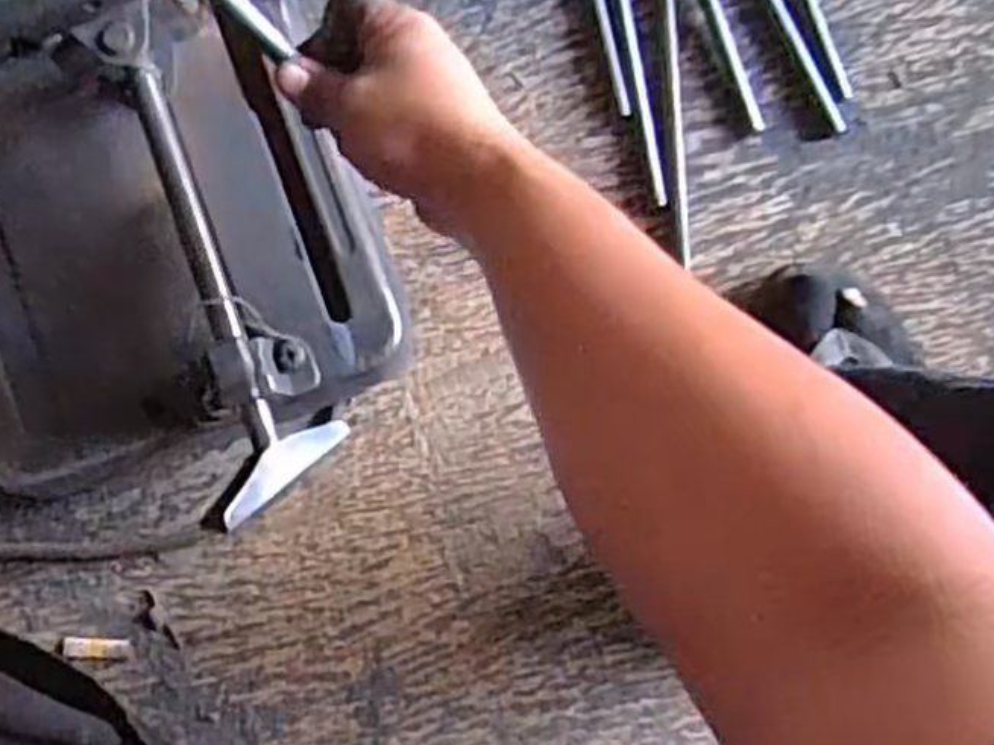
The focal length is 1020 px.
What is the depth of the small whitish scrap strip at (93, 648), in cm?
64.0
